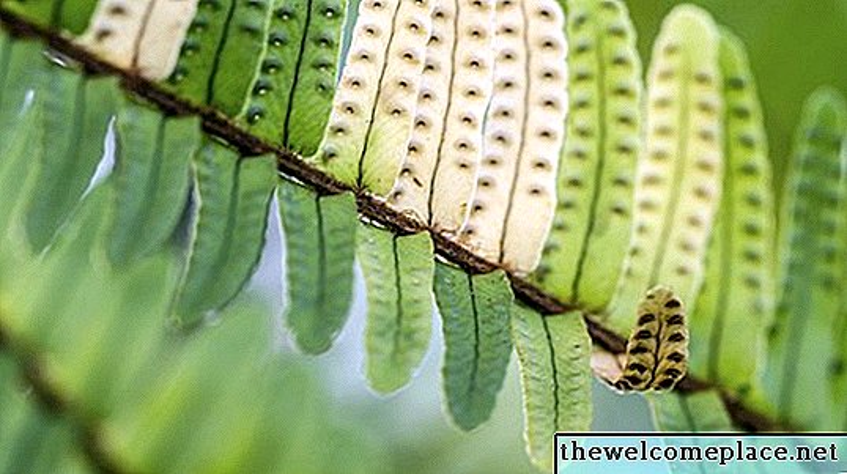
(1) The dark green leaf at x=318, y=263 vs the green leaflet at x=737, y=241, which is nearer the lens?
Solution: dark green leaf
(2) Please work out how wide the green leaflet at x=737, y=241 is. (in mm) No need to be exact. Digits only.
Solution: 8
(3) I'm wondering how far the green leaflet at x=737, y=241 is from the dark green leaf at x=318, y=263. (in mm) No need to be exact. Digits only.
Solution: 66
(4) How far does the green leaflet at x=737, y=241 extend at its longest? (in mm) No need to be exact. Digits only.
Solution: 43
